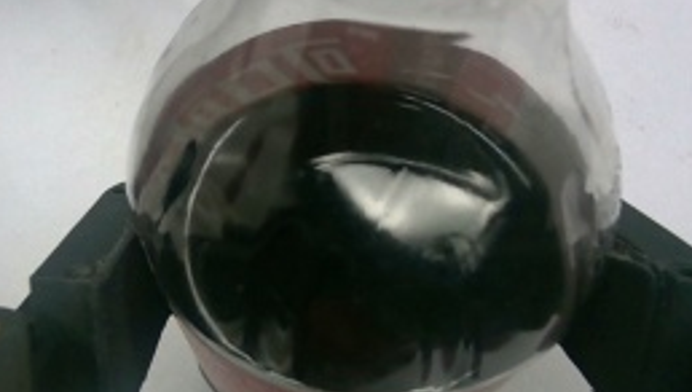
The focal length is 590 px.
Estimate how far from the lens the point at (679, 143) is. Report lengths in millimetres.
213 mm

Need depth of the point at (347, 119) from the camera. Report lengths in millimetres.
66 mm

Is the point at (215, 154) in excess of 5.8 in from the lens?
No

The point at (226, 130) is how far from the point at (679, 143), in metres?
0.195 m

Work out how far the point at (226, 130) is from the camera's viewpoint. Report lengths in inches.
2.7 in

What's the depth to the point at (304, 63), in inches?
2.7 in

